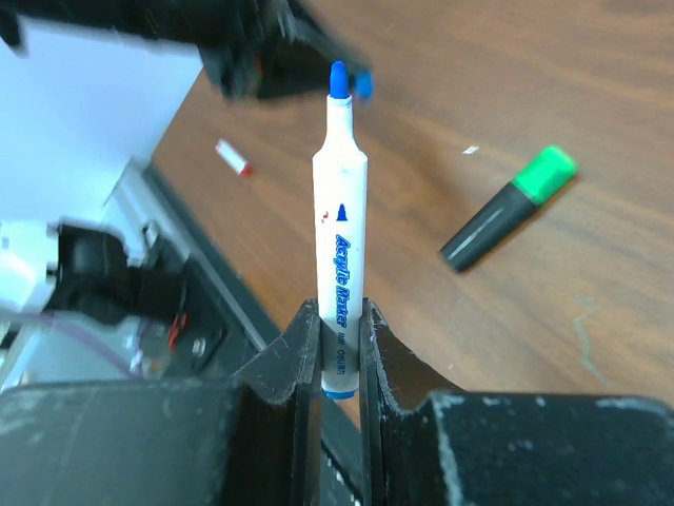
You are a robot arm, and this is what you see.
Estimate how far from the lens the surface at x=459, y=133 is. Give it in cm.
Around 33.6 cm

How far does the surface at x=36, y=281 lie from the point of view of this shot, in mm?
Around 342 mm

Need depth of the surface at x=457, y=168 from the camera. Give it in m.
Around 0.330 m

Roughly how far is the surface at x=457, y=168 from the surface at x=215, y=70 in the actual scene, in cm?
Around 19.1 cm

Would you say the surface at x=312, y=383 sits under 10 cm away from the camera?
Yes

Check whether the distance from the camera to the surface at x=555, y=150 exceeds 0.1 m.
Yes

